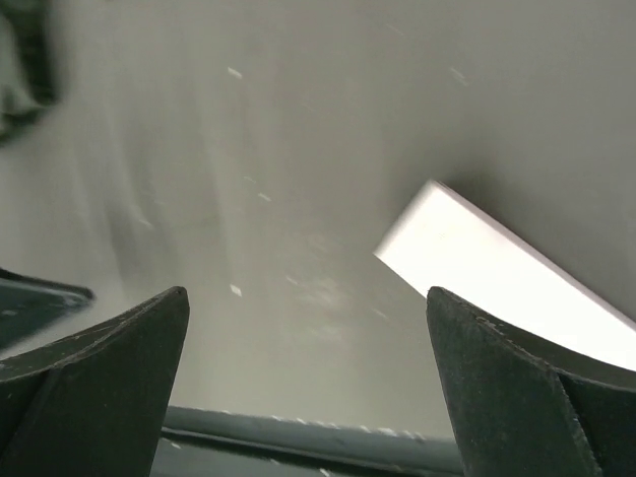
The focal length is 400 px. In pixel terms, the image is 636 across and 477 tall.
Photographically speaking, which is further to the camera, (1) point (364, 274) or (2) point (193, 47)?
(2) point (193, 47)

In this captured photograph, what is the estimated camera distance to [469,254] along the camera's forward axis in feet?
0.717

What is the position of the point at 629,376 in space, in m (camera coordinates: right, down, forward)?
(0.057, 0.025, 0.072)

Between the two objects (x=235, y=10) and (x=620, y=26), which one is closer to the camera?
(x=620, y=26)

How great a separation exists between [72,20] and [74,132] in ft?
0.392

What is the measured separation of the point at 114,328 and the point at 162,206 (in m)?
0.317

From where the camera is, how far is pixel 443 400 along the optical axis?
0.897 ft

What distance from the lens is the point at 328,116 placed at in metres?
0.293

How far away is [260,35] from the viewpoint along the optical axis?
1.034 ft

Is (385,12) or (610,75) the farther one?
(385,12)

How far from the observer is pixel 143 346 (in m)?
0.108

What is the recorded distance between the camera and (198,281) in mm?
379

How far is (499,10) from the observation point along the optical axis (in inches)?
9.11

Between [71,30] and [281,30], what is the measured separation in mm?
286

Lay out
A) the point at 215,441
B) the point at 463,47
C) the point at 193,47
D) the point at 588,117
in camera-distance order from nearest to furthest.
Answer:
the point at 588,117
the point at 463,47
the point at 193,47
the point at 215,441

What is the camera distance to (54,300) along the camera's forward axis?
0.302 meters

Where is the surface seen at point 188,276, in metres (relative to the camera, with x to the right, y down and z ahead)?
(-0.126, 0.037, 0.386)

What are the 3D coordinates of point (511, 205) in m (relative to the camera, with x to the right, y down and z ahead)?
(0.117, -0.020, 0.240)

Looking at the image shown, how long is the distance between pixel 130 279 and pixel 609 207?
16.84 inches

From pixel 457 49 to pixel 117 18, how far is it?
1.122 feet

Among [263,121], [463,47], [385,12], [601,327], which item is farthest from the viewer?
[263,121]

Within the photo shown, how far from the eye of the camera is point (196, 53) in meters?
0.350

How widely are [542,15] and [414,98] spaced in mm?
81
